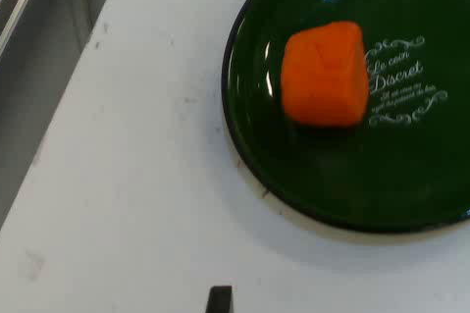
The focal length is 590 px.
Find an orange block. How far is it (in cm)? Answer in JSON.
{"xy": [324, 69], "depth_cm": 36.2}
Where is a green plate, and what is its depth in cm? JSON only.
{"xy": [465, 39], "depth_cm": 40.4}
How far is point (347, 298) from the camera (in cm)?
37.8
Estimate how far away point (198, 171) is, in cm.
42.8
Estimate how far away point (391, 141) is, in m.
0.396
